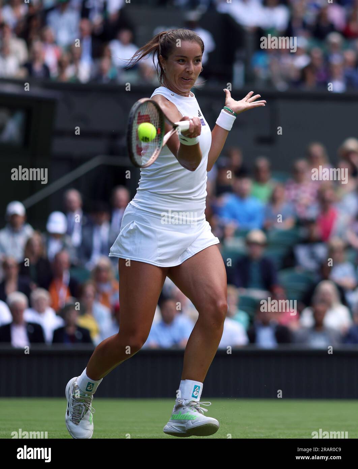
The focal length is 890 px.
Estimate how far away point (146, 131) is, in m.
4.18
